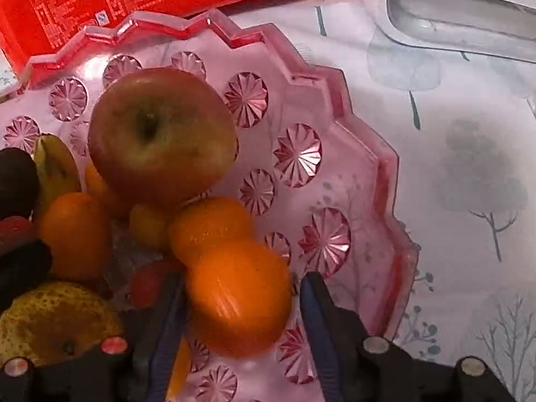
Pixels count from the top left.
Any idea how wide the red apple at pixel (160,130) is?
approx. 0.061 meters
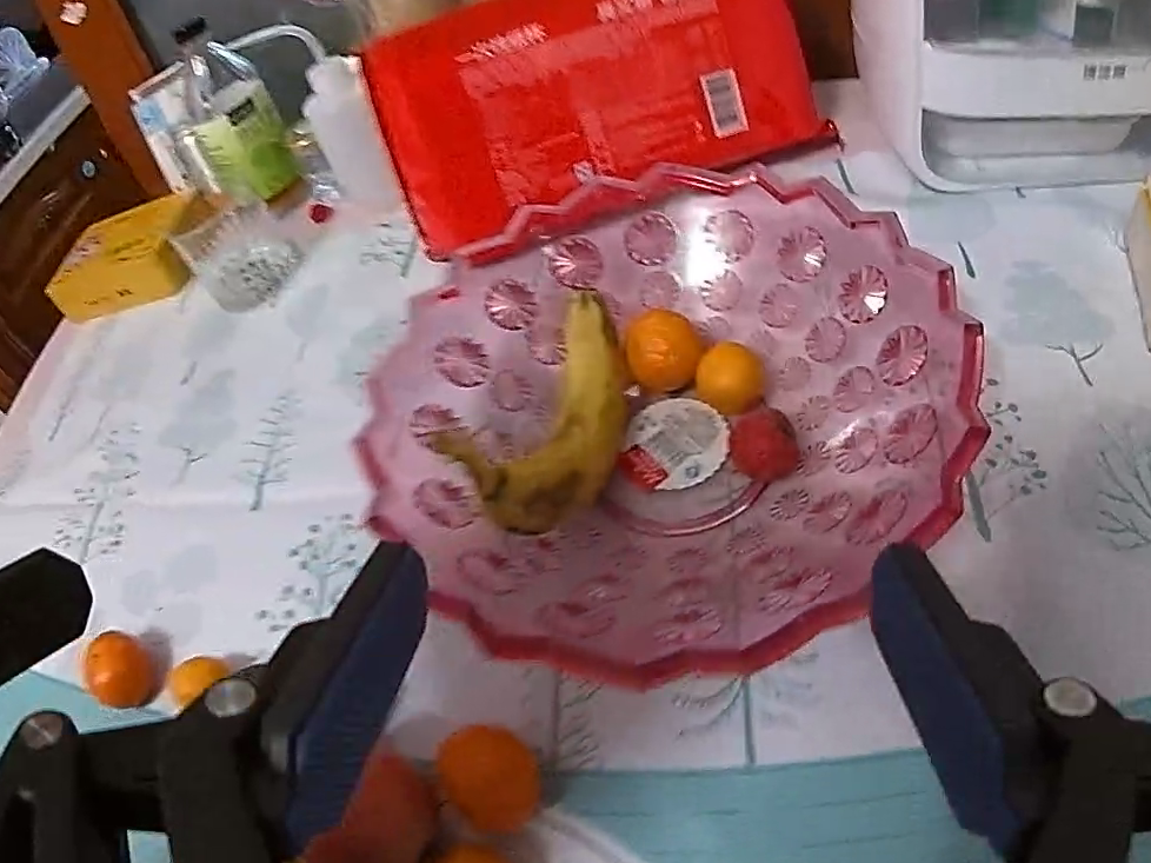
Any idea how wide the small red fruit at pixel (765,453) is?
approx. 0.031 meters
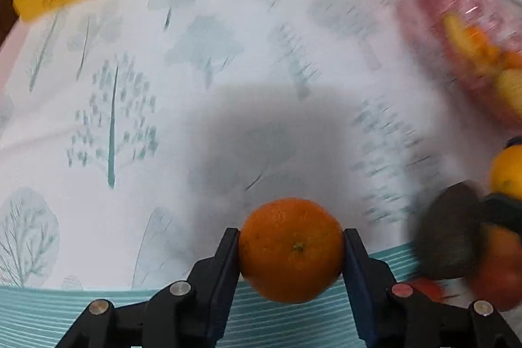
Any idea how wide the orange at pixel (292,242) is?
approx. 0.040 meters
